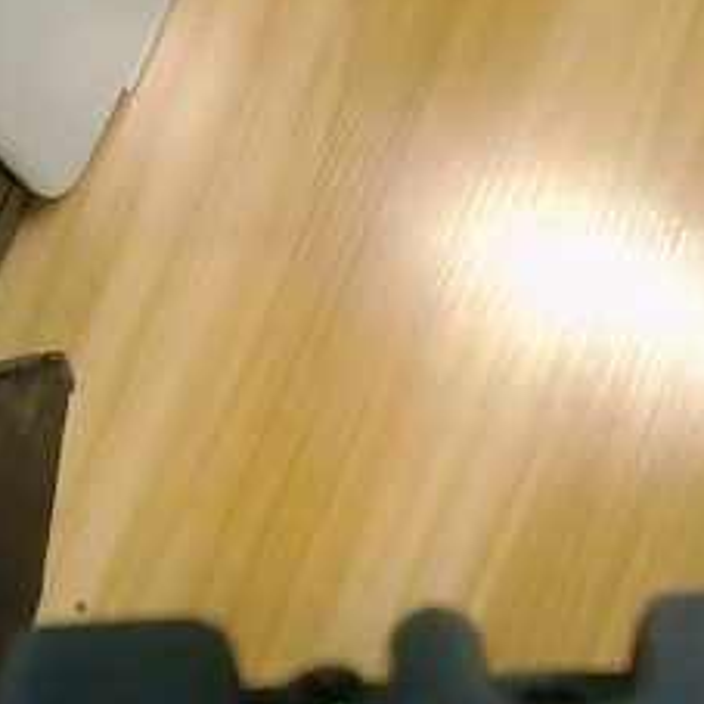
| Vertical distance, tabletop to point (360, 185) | 0.0 centimetres |
